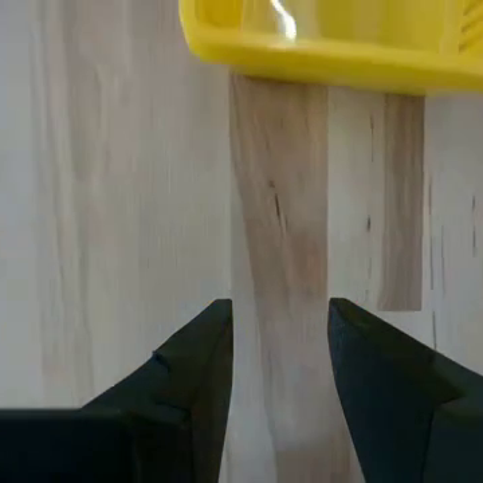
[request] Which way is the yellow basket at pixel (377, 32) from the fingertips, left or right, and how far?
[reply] The lateral shift required before the jaws line up with the yellow basket is 4.7 centimetres to the right.
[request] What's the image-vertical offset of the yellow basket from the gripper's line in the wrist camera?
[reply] The up/down move of the end effector in its own frame that lines it up with the yellow basket is 7.8 centimetres up.
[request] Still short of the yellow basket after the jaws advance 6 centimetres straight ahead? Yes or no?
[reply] Yes.
